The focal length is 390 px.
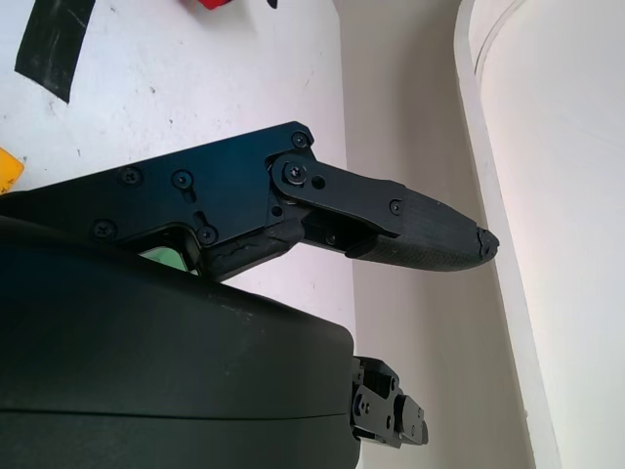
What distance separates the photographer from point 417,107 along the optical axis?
0.816 metres

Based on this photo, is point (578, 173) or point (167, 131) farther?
point (578, 173)

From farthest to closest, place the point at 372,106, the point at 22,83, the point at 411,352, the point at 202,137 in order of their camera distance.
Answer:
the point at 372,106, the point at 411,352, the point at 202,137, the point at 22,83

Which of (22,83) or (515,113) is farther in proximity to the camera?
(515,113)

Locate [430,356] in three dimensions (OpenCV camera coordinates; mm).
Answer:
(177, 195, 618)

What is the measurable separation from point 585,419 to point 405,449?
0.265 meters

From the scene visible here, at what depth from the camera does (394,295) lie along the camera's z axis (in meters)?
0.667

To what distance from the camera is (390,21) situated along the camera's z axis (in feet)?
2.984

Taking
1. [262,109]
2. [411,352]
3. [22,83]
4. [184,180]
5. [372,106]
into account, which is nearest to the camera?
[184,180]

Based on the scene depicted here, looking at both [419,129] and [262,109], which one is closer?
[262,109]

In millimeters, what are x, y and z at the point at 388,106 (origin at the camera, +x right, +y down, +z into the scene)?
(150, -287, 850)

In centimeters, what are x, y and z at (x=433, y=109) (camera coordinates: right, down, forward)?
(23.5, -26.2, 80.0)

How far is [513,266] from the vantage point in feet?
1.861

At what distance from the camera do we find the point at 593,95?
26.67 inches

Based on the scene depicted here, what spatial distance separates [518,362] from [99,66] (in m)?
0.558

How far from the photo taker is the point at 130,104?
267mm

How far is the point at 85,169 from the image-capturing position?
22.6cm

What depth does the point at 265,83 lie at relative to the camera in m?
0.486

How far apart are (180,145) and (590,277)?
0.627 metres

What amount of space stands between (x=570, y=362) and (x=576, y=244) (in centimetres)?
18.6

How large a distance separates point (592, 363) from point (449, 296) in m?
0.223

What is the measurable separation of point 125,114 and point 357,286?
0.511 meters

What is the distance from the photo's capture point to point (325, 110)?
73.7 cm
